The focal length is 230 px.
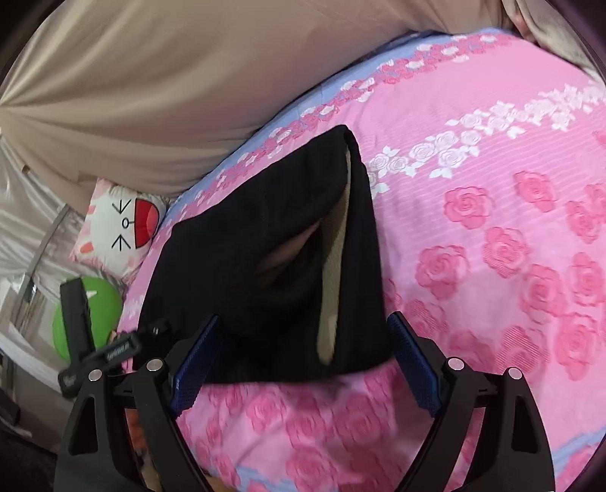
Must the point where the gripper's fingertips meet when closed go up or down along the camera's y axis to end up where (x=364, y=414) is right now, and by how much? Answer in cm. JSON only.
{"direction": "down", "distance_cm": 5.1}

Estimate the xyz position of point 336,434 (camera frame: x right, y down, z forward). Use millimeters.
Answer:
(18, 102, 101)

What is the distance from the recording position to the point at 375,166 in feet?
0.655

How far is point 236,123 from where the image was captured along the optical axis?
1.608ft

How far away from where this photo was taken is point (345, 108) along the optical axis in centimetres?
31.5

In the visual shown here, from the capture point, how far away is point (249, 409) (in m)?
0.140

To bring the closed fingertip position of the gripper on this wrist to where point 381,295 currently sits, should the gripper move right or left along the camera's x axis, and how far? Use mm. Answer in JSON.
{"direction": "right", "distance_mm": 42}

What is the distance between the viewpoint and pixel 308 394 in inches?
4.96

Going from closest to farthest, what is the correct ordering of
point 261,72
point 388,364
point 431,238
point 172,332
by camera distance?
point 388,364 → point 431,238 → point 172,332 → point 261,72

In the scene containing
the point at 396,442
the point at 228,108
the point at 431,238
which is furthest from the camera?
the point at 228,108

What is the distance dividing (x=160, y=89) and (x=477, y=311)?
0.610 meters

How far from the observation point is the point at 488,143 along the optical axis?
0.424ft

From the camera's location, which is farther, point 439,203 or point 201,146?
point 201,146

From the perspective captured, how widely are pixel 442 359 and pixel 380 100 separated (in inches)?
13.05

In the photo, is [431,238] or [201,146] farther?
[201,146]

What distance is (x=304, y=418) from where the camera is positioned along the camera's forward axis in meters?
0.118

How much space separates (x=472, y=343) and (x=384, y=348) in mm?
48

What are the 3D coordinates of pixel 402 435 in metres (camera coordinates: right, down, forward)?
(0.049, 0.091, 0.082)

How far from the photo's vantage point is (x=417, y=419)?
8.4cm

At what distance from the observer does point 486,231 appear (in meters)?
0.109

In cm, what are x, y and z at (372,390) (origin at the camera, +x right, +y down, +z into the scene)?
(3.7, 7.5, 10.7)

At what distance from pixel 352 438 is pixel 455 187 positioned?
17.3cm

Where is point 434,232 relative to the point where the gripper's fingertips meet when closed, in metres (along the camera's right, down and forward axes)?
(0.082, -0.050, 0.003)

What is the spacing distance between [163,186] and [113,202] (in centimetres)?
22.1

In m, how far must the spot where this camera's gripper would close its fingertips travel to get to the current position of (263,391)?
0.070

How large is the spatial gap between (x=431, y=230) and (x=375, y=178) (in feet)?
0.257

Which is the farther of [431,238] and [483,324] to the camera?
[431,238]
